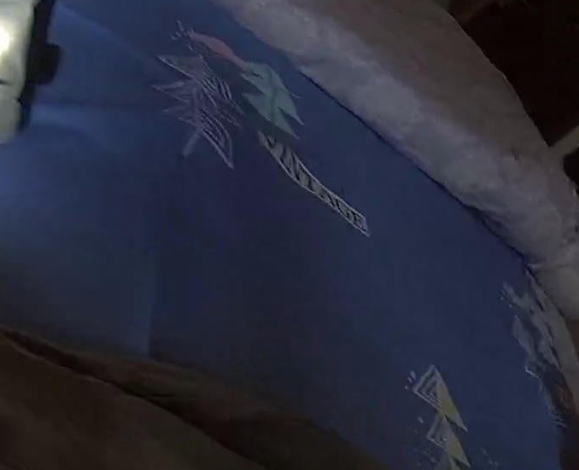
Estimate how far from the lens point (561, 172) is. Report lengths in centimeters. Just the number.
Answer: 112.5
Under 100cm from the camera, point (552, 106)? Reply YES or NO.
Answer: NO
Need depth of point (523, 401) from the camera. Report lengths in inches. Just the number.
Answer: 29.9
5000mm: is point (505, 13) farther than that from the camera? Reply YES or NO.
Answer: NO
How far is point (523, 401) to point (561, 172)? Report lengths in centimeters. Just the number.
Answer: 53.6
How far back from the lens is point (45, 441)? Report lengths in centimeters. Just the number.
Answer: 22.3
